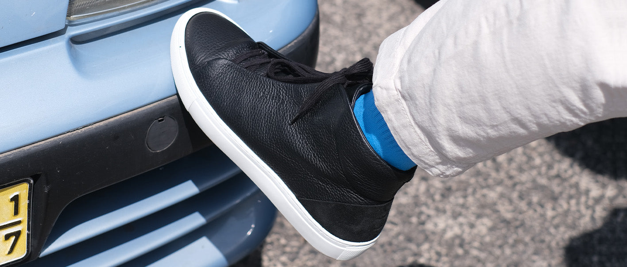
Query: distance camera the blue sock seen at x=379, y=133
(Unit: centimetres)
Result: 83.3
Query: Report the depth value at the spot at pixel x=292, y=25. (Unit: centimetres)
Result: 92.5
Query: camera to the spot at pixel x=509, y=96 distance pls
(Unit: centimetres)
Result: 73.3
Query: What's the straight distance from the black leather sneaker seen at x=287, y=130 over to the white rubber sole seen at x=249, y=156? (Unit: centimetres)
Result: 5.8
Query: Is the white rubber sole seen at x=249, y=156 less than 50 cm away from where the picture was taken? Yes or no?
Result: no
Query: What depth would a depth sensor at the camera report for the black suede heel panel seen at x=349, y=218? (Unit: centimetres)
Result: 88.0
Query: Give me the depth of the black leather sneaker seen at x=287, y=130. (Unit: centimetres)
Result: 86.5
